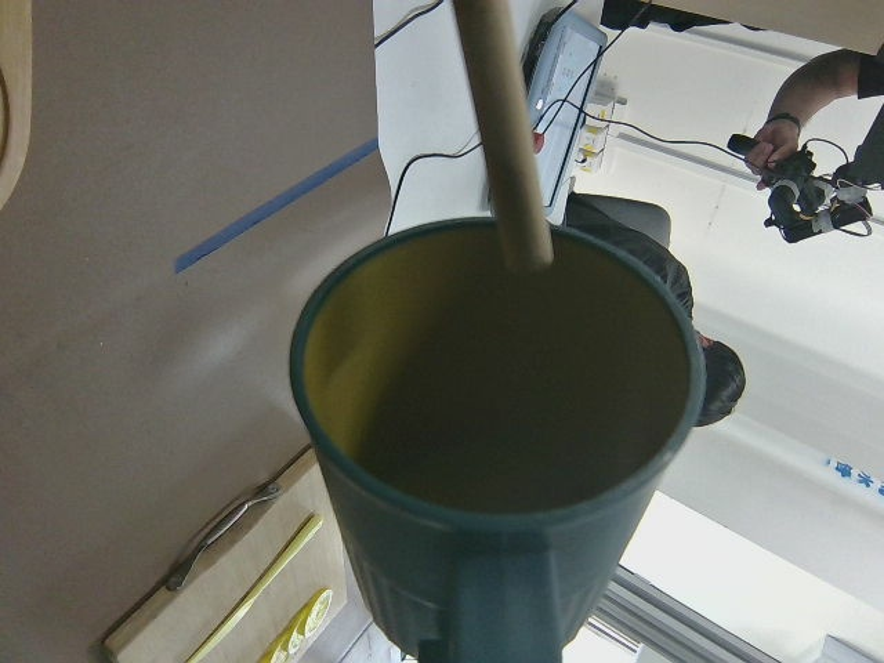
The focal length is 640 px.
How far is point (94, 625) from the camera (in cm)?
45.9
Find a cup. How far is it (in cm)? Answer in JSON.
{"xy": [499, 415], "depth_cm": 16.7}
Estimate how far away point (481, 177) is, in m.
0.909
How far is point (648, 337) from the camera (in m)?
0.126
